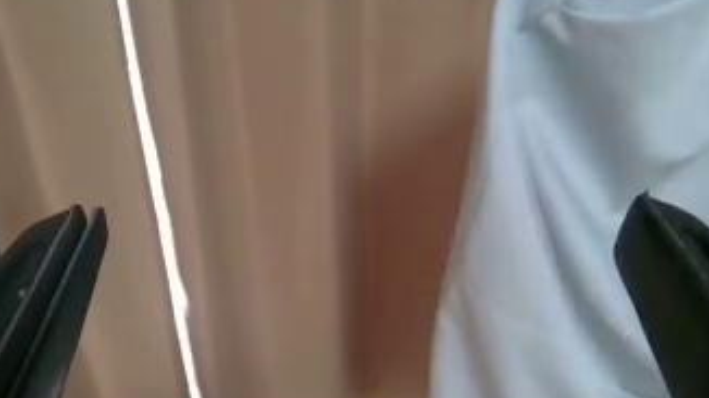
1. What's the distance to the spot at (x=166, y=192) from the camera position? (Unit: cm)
About 81.0 cm
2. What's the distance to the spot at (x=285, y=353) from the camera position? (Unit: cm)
About 108.9 cm
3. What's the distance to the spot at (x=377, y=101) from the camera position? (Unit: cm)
About 90.0 cm
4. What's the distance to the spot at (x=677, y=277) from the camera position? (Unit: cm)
About 14.5 cm
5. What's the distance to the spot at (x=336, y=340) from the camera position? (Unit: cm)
About 110.1 cm
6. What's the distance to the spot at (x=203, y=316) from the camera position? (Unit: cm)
About 93.0 cm
